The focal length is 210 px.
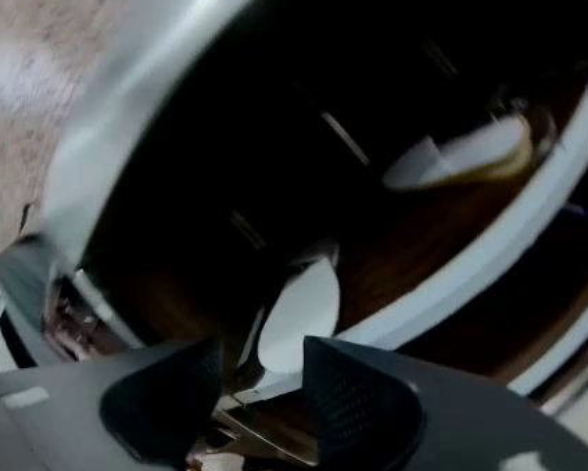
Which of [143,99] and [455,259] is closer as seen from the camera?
[143,99]

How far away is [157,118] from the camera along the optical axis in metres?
0.112

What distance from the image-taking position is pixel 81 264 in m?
0.142

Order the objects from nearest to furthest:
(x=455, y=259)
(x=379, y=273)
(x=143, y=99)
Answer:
(x=143, y=99) → (x=455, y=259) → (x=379, y=273)

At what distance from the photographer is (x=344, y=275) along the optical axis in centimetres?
25.4

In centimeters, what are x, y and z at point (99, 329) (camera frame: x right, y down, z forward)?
(-28.1, 14.5, 21.4)

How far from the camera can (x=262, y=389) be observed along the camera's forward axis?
0.645ft

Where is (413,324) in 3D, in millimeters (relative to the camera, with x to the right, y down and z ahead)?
(100, 73, 158)

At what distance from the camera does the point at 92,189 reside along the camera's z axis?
0.116 m

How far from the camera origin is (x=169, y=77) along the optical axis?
9.7cm

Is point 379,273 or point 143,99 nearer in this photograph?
point 143,99

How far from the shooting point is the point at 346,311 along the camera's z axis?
0.207 m

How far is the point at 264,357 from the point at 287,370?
0.140 ft

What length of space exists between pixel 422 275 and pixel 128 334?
0.962 feet

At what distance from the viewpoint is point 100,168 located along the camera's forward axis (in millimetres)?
111

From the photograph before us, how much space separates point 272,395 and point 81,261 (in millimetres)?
244

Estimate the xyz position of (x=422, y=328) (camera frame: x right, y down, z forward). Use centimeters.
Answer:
(10.7, 7.6, 15.5)

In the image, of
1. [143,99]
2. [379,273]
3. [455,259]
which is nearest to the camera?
[143,99]

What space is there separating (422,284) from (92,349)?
0.500 metres

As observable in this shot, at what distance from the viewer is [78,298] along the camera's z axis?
18.8 centimetres

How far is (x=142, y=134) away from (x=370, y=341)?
0.239m

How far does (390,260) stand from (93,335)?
435 mm
